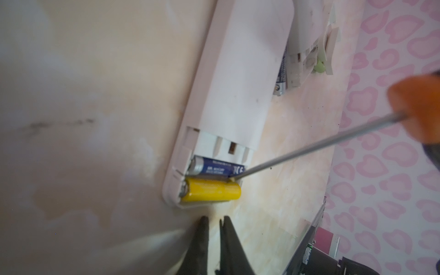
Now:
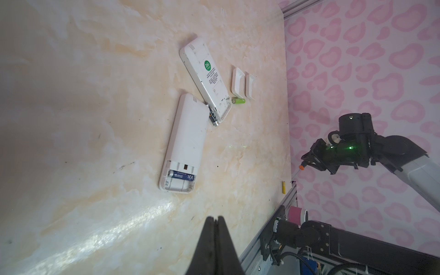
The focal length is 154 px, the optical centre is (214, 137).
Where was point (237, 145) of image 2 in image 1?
[298, 139]
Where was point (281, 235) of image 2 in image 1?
[314, 271]
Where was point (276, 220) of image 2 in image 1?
[308, 247]
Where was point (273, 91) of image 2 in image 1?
[341, 74]
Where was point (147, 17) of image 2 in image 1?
out of view
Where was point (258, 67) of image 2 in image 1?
[341, 27]
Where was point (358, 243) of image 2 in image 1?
moved
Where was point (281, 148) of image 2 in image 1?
[328, 155]
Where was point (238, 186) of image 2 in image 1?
[285, 202]
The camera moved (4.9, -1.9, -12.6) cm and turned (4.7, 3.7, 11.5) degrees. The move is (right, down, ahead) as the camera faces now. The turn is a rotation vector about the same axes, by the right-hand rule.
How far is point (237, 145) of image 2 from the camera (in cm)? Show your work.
Match in image 1: (298, 139)
Lens distortion: small
With the camera's turn undone = (298, 139) rotated by (-4.7, -3.7, -11.5) degrees = (286, 136)
Disparity in x = 286 - 237 = 49 px
Pixels from centre = 286 - 214 = 72 px
Depth = (focal length × move right - pixels from centre × move ahead) / disparity = (154 × 4.9 - 72 × (-12.6)) / 49 = (754.6 - (-907.2)) / 49 = 1661.8 / 49 = 33.9 cm
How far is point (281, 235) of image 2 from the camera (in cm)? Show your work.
Match in image 1: (314, 271)
Lens distortion: small, but non-square pixels can throw off triangulation
Estimated depth ≈ 45.1 cm
